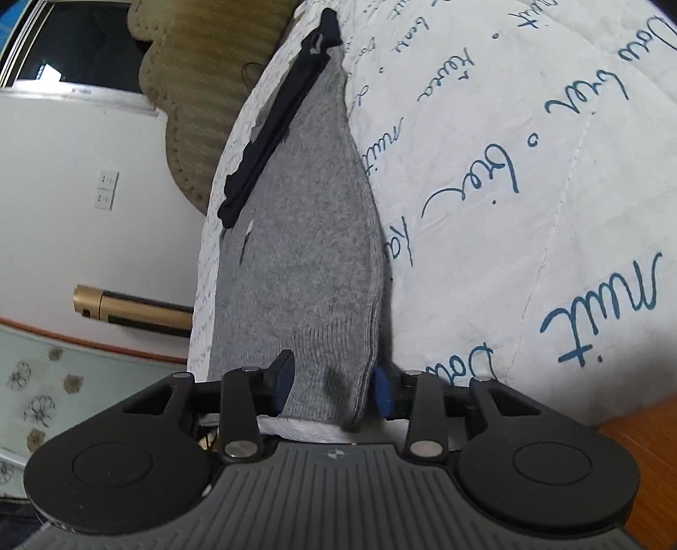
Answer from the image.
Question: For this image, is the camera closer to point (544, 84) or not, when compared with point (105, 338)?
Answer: Yes

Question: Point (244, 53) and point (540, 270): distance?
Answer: 143.8 cm

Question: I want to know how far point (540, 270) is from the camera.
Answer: 8.7 cm

